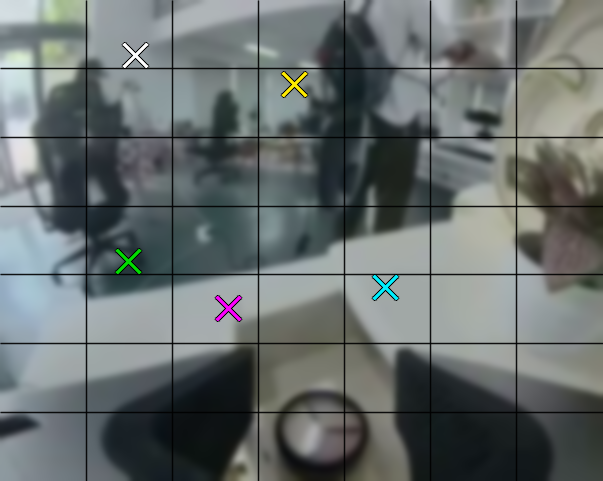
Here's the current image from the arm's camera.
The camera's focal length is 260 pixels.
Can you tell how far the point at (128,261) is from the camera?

About 1.756 meters

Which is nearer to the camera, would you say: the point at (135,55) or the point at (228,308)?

The point at (228,308)

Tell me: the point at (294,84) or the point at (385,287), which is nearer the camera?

The point at (385,287)

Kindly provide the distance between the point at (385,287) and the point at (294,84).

About 5.257 meters

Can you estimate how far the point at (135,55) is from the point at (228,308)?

About 5.865 meters

